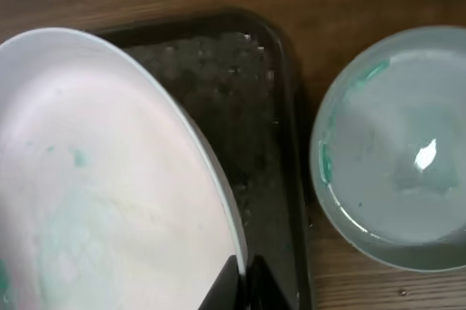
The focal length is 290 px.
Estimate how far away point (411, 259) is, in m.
0.237
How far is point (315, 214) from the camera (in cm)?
25.3
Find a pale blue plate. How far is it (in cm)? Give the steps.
Pixel: (416, 176)
Edges: (423, 28), (423, 270)
Apparent span = 270 − 28 = 242 px
Physical span ≈ 19.1 cm
Distance = focal length × physical span ÷ apparent span = 290 × 19.1 ÷ 242 = 22.9 cm
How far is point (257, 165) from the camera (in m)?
0.253
